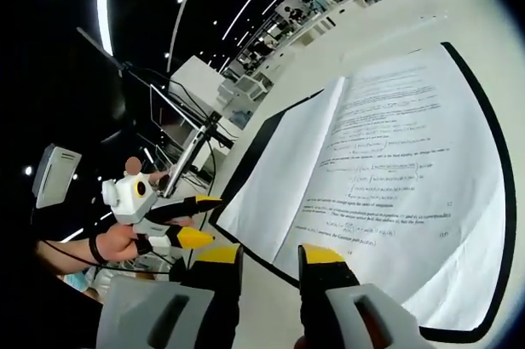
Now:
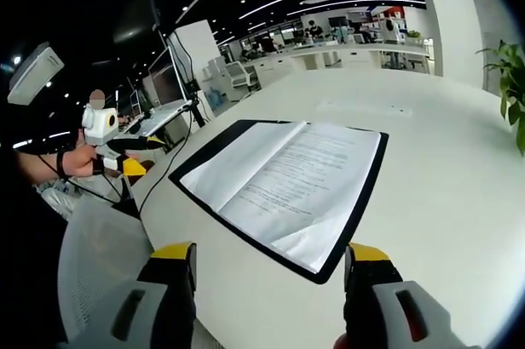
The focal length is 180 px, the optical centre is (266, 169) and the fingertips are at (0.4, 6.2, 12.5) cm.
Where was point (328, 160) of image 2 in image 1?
[411, 103]
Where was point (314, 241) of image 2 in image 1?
[471, 276]
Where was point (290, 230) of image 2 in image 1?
[423, 271]
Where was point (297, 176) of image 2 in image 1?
[383, 151]
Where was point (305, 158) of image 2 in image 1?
[377, 118]
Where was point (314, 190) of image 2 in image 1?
[427, 162]
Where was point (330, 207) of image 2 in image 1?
[476, 182]
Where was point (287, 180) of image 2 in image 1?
[370, 166]
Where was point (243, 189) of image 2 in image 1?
[300, 211]
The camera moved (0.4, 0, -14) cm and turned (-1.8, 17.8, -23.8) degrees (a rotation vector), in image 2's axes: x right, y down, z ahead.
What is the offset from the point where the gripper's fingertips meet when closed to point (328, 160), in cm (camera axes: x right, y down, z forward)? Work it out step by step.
Match in image 1: (411, 103)
Lens distortion: too large to triangulate
Depth ≈ 30.1 cm
Right of the camera ≈ 10.7 cm
Down from the camera ≈ -1.5 cm
From the fingertips = (right, down, depth) - fingertips = (10.7, -1.5, 30.1) - (0.4, 6.2, 12.5) = (10.3, -7.7, 17.6) cm
If I closed now, would that point be between the fingertips? no
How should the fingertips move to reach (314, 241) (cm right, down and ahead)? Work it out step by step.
Match in image 1: (471, 276)
Lens distortion: too large to triangulate
Depth ≈ 19.4 cm
Right of the camera ≈ 5.5 cm
Down from the camera ≈ 8.5 cm
From the fingertips = (right, down, depth) - fingertips = (5.5, 8.5, 19.4) - (0.4, 6.2, 12.5) = (5.1, 2.3, 6.9) cm
If I closed now, would that point be between the fingertips? no
